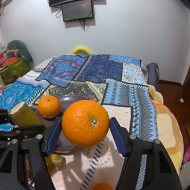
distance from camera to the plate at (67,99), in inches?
11.2 in or so.
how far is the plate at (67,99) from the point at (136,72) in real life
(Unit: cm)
I get 33.0 cm.
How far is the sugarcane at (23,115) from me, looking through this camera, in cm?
It's about 10.5 cm away.
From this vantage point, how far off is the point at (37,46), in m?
Depth: 1.090 m.
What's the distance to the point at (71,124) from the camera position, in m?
Maybe 0.095 m.
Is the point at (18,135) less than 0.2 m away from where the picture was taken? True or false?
true
